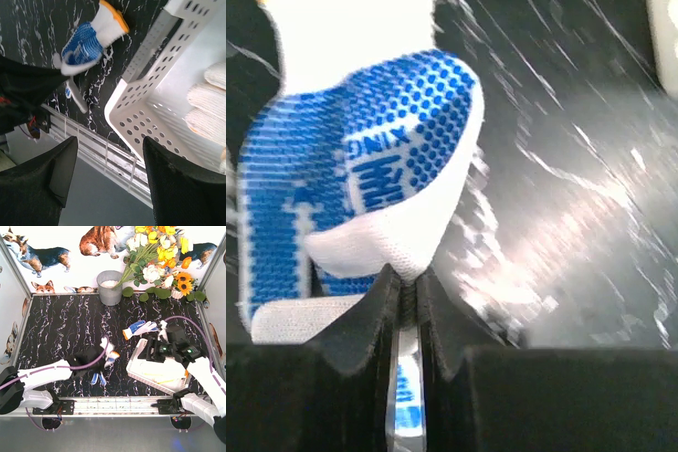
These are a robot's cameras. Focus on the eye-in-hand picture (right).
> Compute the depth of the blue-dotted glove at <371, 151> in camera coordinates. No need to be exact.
approximately 15 centimeters
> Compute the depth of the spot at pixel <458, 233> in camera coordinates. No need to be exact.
approximately 20 centimeters
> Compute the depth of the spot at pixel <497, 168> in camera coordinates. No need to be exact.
approximately 20 centimeters
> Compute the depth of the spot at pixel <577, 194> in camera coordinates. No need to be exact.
approximately 21 centimeters
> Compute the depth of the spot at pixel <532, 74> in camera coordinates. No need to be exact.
approximately 19 centimeters
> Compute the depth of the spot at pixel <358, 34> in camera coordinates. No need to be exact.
approximately 16 centimeters
